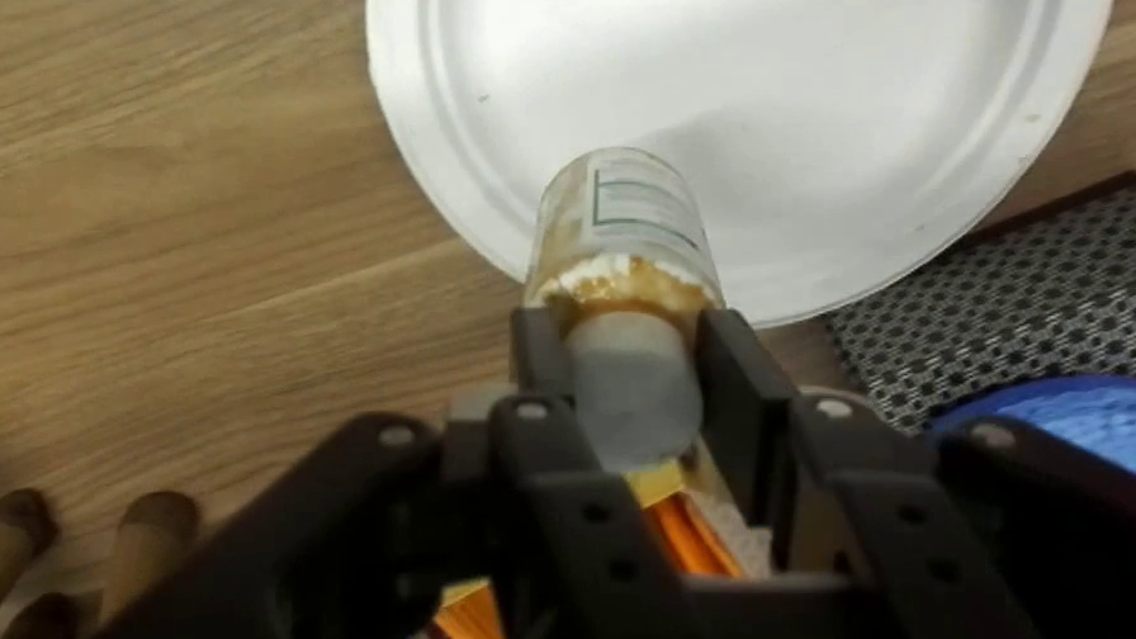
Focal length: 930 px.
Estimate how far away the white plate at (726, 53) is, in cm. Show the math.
Real span ~ 21.7 cm
Edge pixels: (370, 53), (1093, 53)
Span in the image = 1093 - 370 = 723 px
Depth = focal length * real span / span in the image = 930 * 21.7 / 723 = 27.9 cm
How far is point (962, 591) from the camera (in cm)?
8.6
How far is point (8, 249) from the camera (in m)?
0.356
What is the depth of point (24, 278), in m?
0.361
